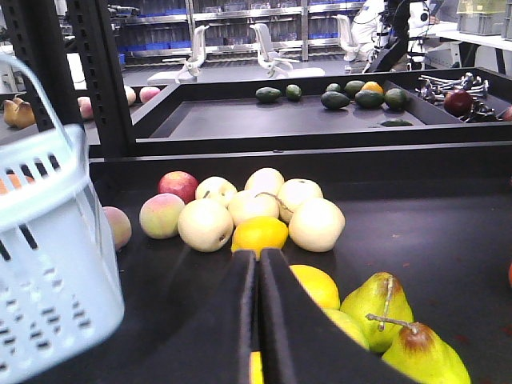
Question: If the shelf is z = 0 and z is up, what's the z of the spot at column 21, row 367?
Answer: Its height is 8.1 cm.

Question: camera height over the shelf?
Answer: It's 35.8 cm up.

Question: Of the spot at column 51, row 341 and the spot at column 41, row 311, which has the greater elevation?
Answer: It's the spot at column 41, row 311.

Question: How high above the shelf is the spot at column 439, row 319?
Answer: It's 0.0 cm up.

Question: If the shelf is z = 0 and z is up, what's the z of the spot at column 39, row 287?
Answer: Its height is 15.9 cm.

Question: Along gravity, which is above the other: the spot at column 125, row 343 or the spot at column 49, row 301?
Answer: It's the spot at column 49, row 301.

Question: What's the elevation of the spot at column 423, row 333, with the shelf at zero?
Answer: It's 8.9 cm up.

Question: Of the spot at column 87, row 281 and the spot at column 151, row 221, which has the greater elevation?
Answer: The spot at column 87, row 281 is higher.

